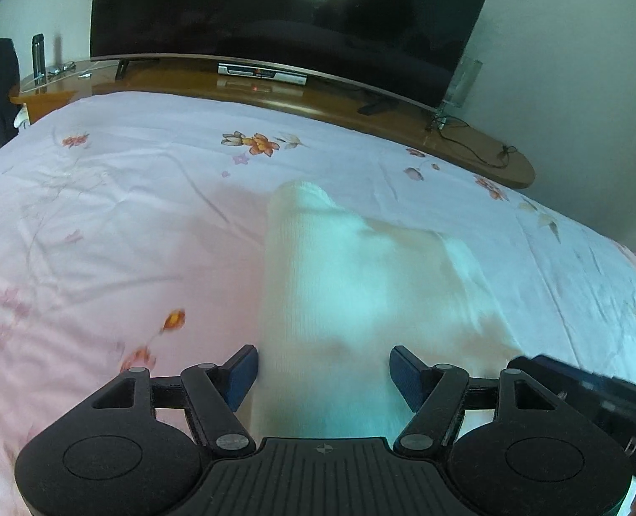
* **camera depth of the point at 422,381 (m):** 0.106
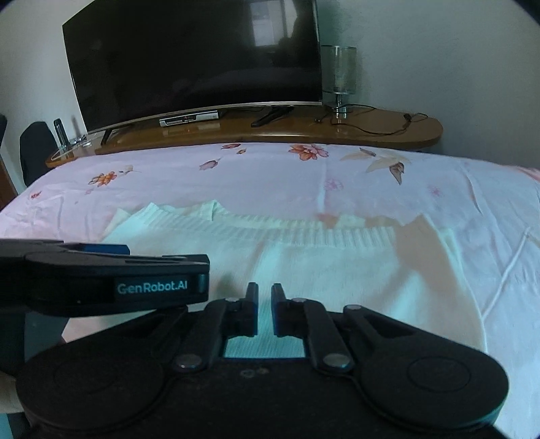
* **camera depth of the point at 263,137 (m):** 0.733
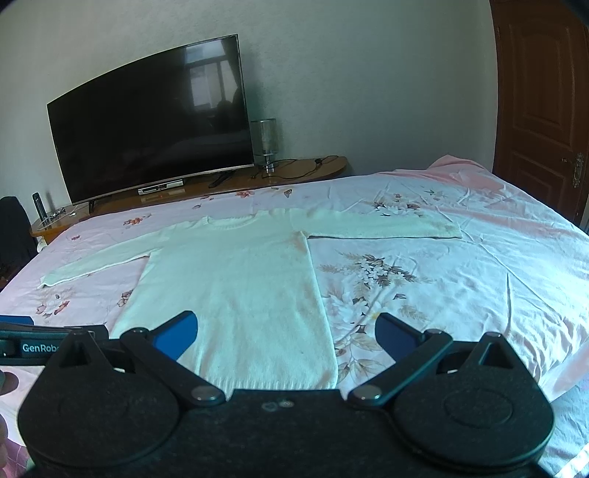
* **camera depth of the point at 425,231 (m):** 0.598
